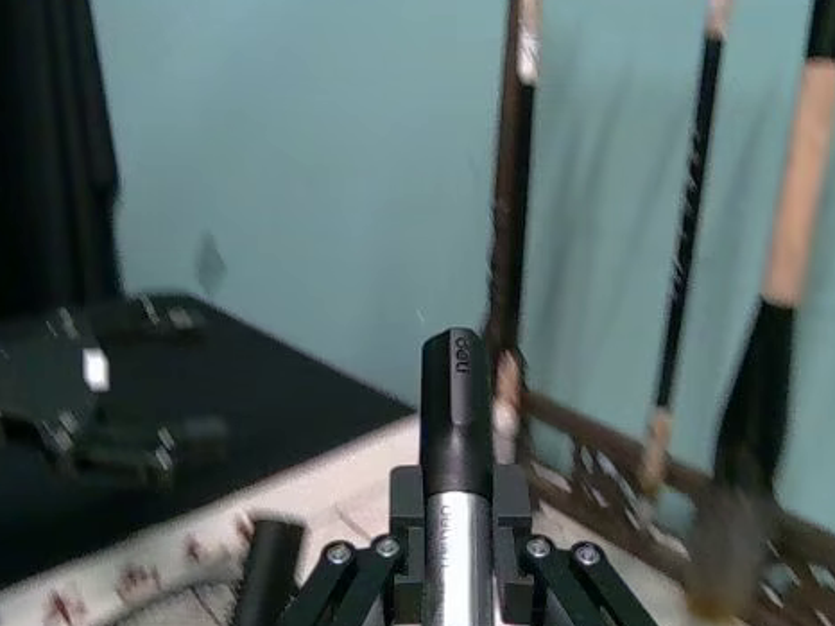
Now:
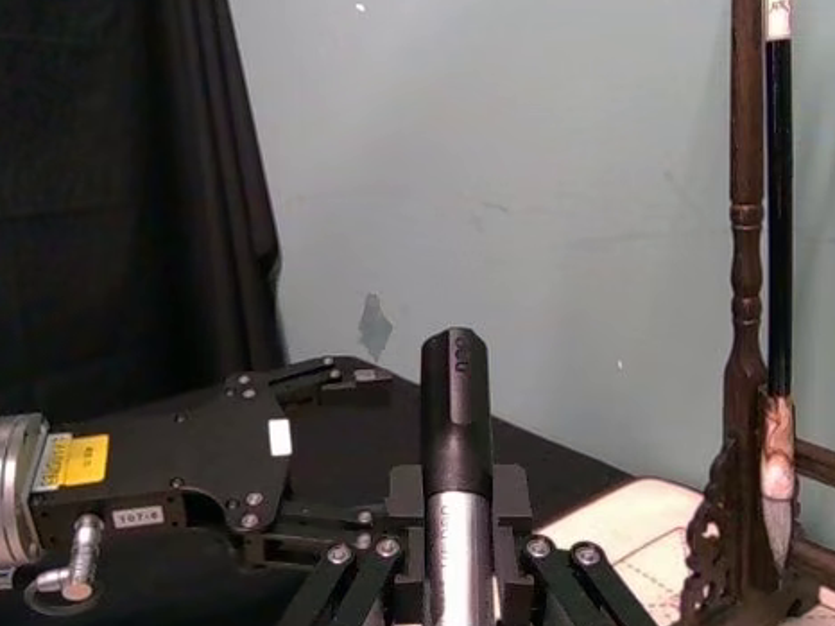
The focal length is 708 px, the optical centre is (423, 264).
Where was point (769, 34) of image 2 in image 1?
[522, 80]
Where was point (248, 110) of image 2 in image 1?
[92, 35]
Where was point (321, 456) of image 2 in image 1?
[147, 386]
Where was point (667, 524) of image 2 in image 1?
hidden
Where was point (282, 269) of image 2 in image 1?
[121, 201]
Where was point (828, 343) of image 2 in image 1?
[574, 311]
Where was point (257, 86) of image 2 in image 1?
[102, 12]
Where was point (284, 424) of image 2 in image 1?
[100, 358]
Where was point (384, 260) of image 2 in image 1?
[222, 204]
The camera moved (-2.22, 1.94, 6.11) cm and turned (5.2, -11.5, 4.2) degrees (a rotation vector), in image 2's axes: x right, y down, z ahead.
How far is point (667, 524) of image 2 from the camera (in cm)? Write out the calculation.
Match in image 1: hidden, so can't triangulate
Depth ≈ 42.7 cm
